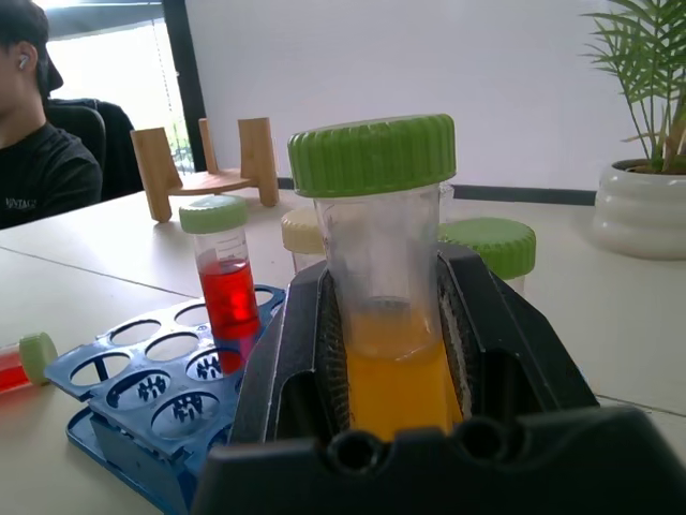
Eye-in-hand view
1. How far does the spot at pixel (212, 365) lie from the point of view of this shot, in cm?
Its depth is about 20.5 centimeters.
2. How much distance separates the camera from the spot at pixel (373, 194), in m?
It's roughly 0.078 meters from the lens.
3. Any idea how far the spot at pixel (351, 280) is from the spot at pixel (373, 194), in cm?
roughly 2.1 centimeters
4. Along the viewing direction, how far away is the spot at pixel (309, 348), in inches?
Approximately 2.7 inches.
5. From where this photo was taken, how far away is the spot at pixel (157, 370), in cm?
I'd estimate 20.0 centimeters.
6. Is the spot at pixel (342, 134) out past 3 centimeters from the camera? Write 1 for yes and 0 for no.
1
